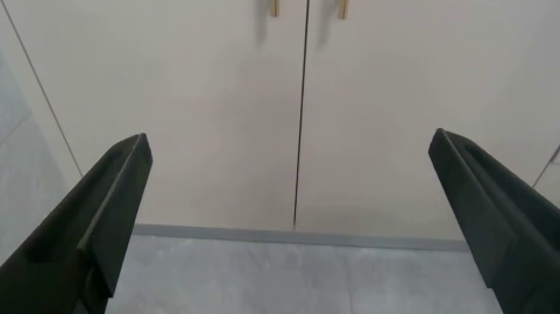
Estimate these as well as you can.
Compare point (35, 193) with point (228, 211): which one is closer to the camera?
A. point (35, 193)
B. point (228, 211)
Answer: A. point (35, 193)
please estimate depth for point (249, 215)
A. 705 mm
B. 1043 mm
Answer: A. 705 mm
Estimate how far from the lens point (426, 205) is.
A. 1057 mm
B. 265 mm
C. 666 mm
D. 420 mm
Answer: C. 666 mm
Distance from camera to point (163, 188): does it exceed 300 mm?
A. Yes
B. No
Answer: A. Yes
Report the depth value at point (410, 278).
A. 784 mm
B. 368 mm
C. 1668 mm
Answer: A. 784 mm
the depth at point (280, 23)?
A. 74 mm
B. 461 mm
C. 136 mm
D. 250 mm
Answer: B. 461 mm
